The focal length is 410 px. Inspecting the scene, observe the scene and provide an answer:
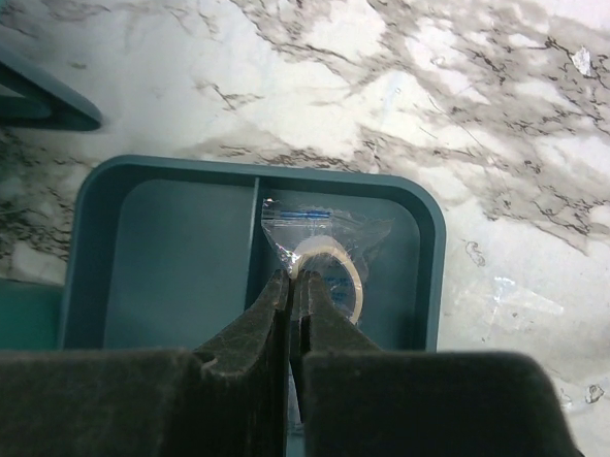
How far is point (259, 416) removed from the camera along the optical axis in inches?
2.06

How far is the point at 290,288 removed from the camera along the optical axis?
123mm

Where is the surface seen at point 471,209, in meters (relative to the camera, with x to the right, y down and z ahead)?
(0.077, -0.009, 0.185)

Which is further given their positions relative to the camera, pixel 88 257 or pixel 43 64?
pixel 43 64

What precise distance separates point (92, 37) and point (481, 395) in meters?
0.25

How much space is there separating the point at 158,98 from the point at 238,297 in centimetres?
10.7

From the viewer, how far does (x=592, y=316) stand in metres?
0.18

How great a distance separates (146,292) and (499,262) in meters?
0.17

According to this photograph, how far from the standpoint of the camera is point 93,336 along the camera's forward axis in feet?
0.62

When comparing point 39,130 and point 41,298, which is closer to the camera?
point 41,298

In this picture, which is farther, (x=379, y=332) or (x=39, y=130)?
(x=39, y=130)

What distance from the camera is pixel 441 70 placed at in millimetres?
191

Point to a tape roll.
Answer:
(333, 251)

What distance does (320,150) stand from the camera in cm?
19.4

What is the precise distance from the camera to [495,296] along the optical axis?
0.593ft

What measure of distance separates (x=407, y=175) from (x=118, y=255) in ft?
0.47

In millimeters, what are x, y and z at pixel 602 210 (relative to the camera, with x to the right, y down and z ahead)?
(135, -8, 179)

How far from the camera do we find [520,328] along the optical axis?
17.9 cm
